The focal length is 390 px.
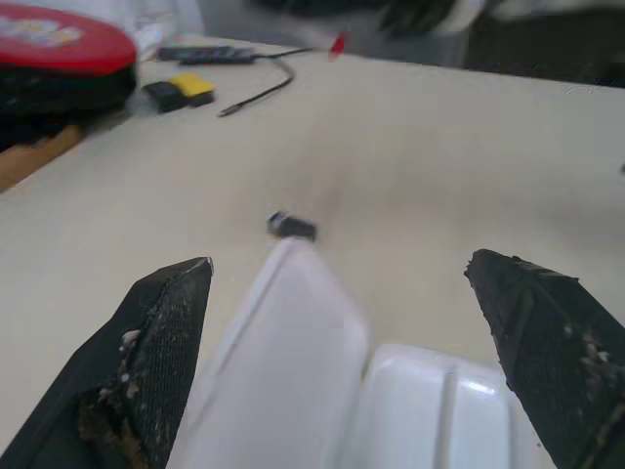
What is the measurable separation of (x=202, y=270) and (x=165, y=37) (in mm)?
683

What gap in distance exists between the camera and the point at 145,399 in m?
0.063

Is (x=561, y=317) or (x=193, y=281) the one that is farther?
(x=193, y=281)

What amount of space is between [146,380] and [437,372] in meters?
0.204

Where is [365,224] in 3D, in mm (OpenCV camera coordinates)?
(46, -13, 325)

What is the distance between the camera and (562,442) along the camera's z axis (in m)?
0.066

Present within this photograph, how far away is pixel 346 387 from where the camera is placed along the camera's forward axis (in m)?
0.218

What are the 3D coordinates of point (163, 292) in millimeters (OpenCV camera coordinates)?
(-29, 10, 75)

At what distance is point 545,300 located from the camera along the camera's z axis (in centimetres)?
7.2

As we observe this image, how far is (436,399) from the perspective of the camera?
219 mm

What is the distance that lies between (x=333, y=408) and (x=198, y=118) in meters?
0.388

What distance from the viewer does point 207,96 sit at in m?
0.494

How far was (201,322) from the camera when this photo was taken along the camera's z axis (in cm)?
9.8

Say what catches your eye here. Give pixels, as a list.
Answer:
- white case (323, 382)

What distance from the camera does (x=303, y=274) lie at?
17.6 cm

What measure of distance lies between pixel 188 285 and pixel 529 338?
0.238ft

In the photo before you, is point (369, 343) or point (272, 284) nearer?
point (272, 284)

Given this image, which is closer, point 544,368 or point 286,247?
point 544,368
